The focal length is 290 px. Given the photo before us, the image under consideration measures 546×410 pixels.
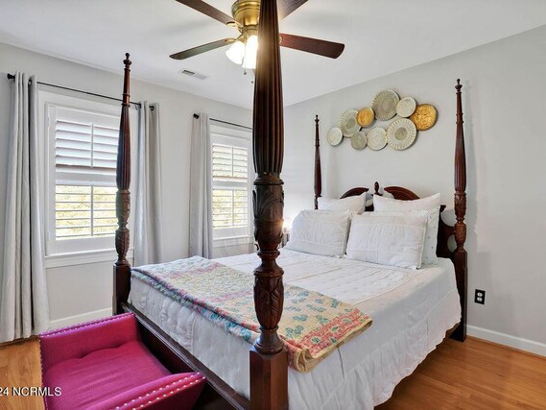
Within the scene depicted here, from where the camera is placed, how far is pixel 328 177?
3.72m

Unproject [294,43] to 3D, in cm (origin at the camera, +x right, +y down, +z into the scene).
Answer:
(14, -105, 191)

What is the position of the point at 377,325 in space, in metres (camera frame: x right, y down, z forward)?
(0.53, 0.61, 1.47)

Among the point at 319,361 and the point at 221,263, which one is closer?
the point at 319,361

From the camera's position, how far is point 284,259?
271 centimetres

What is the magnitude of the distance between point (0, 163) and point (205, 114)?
2051 millimetres

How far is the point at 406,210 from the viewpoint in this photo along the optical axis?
267 centimetres

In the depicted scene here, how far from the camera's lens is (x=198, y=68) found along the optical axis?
9.92 ft

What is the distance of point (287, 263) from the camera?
2.55m

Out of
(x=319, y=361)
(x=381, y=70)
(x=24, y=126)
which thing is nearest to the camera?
(x=319, y=361)

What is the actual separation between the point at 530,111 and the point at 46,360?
12.2ft

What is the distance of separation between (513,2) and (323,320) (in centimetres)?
248

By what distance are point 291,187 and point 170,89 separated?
1.98 metres

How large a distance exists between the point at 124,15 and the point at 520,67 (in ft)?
10.3

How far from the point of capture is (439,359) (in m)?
2.23

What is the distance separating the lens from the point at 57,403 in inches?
51.1

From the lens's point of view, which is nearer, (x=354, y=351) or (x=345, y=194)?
(x=354, y=351)

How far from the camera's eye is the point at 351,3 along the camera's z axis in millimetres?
1975

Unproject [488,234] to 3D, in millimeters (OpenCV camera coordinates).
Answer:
(1877, 259, 2516)

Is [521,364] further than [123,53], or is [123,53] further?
[123,53]

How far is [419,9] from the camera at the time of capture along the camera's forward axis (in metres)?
2.03

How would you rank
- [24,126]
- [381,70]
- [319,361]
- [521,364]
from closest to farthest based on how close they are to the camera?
[319,361], [521,364], [24,126], [381,70]

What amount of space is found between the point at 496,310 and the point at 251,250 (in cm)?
293
